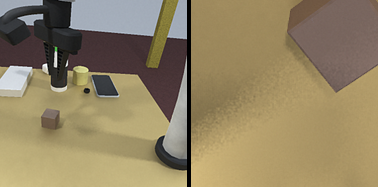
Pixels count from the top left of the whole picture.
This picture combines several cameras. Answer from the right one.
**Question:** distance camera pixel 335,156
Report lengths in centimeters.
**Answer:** 27.8 cm

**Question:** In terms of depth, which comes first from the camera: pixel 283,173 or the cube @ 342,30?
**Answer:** the cube @ 342,30

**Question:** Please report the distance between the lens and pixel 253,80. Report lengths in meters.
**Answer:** 0.260 m

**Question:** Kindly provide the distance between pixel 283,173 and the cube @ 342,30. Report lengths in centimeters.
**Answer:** 10.8 cm

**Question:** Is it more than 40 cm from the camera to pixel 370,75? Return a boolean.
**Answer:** false

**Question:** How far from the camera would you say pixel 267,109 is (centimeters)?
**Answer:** 26.7 cm

